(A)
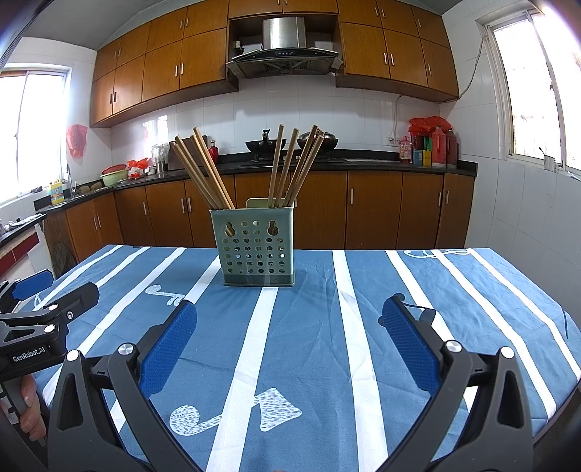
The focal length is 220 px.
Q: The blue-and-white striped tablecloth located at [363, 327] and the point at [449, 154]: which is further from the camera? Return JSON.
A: {"result": "point at [449, 154]"}
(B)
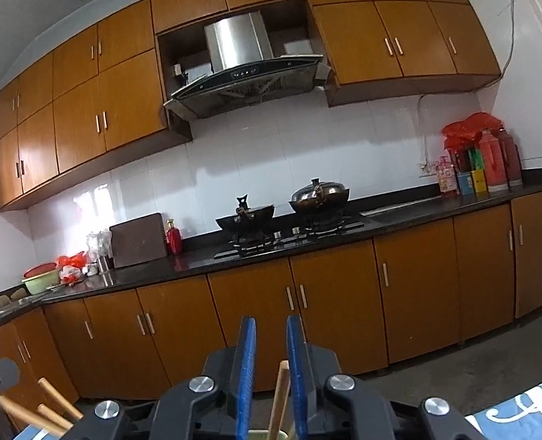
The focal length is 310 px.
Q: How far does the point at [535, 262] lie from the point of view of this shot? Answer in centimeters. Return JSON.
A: {"result_cm": 123}
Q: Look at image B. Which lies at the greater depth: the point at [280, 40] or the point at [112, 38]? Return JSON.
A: {"result": "point at [280, 40]"}
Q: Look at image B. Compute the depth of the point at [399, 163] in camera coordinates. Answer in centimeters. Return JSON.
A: {"result_cm": 183}
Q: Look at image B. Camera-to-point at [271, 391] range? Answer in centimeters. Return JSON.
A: {"result_cm": 144}
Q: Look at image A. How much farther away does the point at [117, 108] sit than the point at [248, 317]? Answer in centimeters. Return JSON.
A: {"result_cm": 108}
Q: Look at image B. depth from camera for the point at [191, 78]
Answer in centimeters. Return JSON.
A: {"result_cm": 188}
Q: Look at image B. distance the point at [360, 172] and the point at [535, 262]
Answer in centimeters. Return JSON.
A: {"result_cm": 122}
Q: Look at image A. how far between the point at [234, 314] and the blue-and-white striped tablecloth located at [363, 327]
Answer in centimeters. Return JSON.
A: {"result_cm": 19}
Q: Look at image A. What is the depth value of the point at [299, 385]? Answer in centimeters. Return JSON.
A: {"result_cm": 20}
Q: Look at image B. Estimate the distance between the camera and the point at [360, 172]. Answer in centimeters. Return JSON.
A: {"result_cm": 185}
